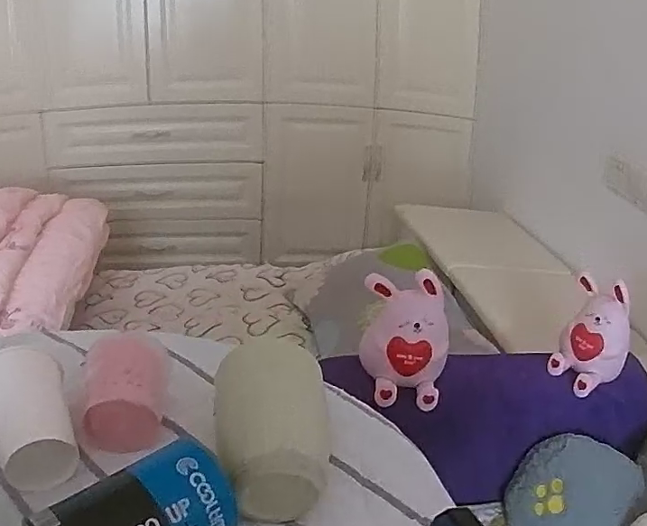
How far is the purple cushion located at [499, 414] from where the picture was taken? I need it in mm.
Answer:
Somewhere near 714 millimetres.
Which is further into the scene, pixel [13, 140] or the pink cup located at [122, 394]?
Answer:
Probably pixel [13, 140].
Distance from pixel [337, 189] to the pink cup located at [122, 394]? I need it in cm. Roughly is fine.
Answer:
~178 centimetres
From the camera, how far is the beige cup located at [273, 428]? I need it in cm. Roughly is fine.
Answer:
The beige cup located at [273, 428] sits about 31 centimetres away.
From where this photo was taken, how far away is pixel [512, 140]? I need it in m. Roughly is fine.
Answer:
About 1.77 metres from the camera.
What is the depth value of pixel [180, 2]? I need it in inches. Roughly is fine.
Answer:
68 inches.
